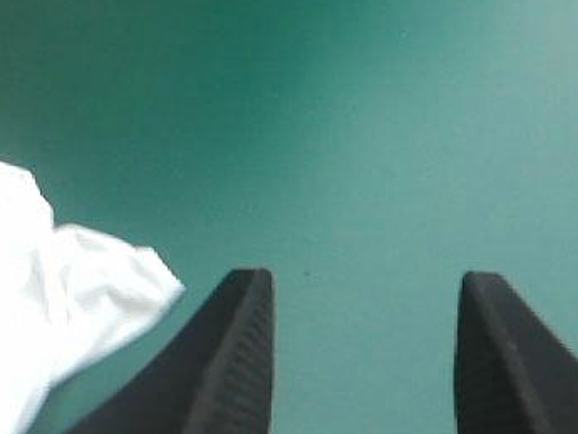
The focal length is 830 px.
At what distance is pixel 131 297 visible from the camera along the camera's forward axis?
52.0 centimetres

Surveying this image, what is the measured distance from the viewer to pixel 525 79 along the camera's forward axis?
658 mm

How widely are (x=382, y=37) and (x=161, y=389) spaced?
2.036 ft

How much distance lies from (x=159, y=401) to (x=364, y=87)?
57.5 cm

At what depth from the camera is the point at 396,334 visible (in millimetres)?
526

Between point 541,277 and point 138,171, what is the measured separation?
0.286 meters

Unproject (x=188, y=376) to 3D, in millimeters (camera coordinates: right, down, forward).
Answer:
(-10, 17, 92)

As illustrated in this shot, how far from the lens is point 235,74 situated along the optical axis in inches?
25.54

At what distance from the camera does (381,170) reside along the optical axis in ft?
1.966

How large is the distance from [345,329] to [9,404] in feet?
0.633

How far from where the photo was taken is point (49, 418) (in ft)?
1.616

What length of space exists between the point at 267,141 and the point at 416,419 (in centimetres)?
22.6

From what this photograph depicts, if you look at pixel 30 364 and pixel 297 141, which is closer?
pixel 30 364

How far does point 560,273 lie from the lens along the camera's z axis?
55.3 centimetres

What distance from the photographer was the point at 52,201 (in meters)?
0.574

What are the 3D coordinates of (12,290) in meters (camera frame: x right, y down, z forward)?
(-0.161, 0.041, 0.512)

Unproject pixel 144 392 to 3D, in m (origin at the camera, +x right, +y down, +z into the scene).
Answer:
(-0.014, 0.018, 0.089)

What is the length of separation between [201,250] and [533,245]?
0.738 feet

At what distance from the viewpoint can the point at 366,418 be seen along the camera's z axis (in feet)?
1.624

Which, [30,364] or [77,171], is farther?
[77,171]

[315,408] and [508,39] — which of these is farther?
[508,39]
